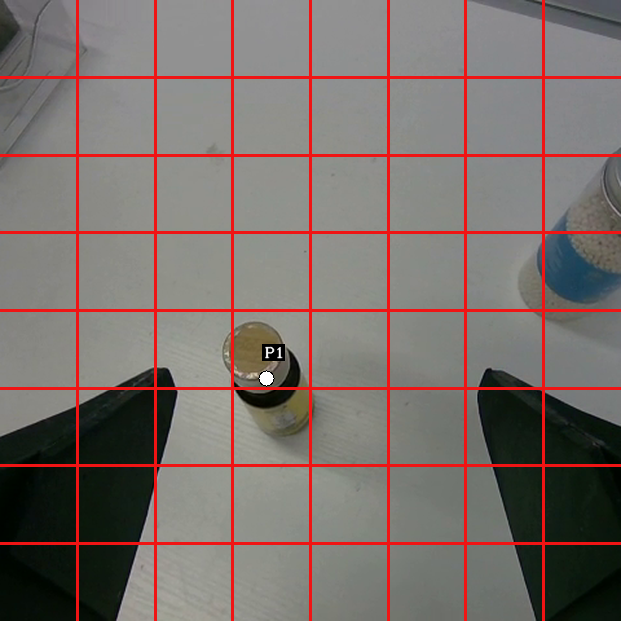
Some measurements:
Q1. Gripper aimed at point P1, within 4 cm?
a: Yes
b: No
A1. b

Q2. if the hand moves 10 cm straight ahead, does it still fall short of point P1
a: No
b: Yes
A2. a

